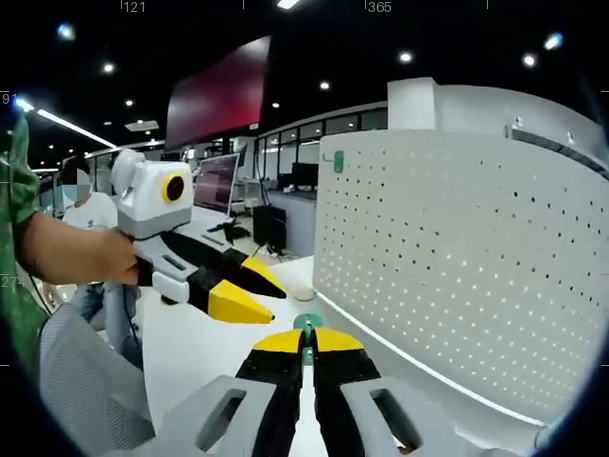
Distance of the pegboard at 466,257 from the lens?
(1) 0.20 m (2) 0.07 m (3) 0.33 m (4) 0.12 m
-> (1) 0.20 m
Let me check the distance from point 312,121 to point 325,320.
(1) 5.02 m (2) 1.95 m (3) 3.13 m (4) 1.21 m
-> (1) 5.02 m
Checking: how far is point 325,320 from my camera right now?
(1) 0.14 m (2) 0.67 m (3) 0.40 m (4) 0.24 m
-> (3) 0.40 m
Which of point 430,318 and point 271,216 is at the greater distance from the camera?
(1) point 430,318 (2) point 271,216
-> (2) point 271,216
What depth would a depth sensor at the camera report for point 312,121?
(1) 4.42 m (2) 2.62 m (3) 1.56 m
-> (1) 4.42 m
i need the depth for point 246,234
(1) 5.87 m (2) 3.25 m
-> (2) 3.25 m
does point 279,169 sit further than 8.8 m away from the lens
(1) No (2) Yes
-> (1) No
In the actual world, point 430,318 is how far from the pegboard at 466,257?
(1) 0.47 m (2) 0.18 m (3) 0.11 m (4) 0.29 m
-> (3) 0.11 m
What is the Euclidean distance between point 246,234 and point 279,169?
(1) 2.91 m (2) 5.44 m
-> (1) 2.91 m
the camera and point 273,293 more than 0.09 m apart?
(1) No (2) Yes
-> (2) Yes
